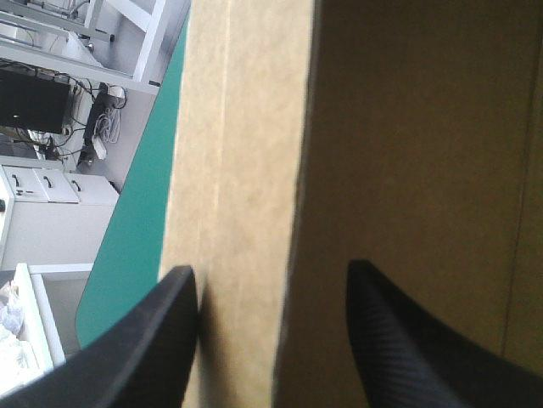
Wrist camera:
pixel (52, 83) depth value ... 2.58 meters
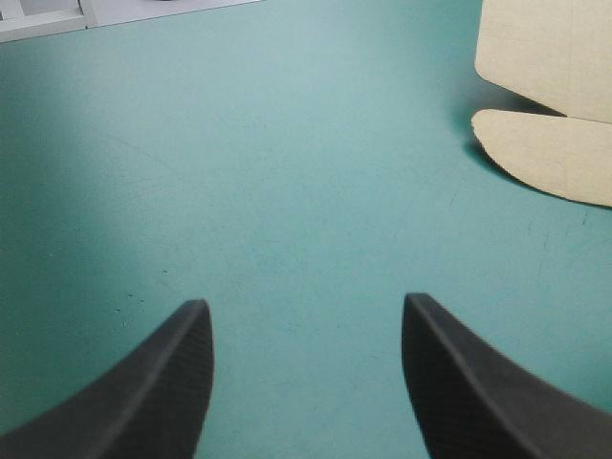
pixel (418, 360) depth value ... 0.10 meters
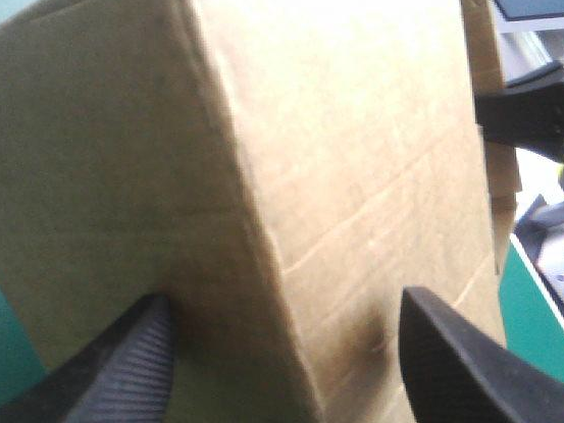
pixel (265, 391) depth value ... 0.11 meters
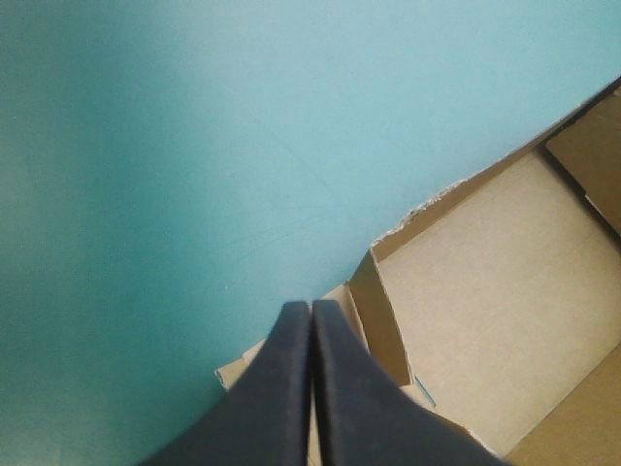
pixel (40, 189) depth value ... 0.40 meters
